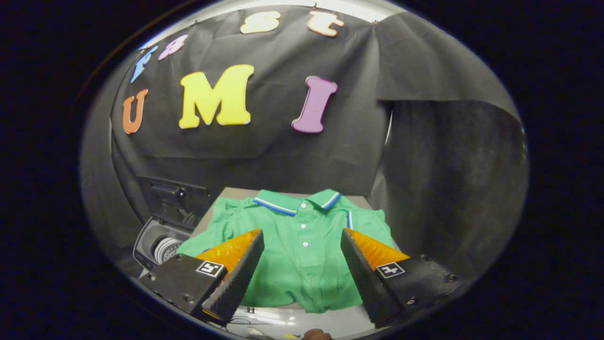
Question: What depth does the camera see the green polo shirt near (302, 255) at?
A: 97 mm
B: 169 mm
Answer: B

Question: Relative to the camera, is the table near (226, 193) farther off than point (306, 179)?
A: Yes
B: No
Answer: B

Question: What's the distance from my viewpoint to point (306, 65)?
A: 273 mm
B: 487 mm
Answer: B

Question: I need the actual distance from the green polo shirt near (302, 255) to point (279, 132), not the on-screen one.
A: 549 mm
B: 1137 mm
Answer: A

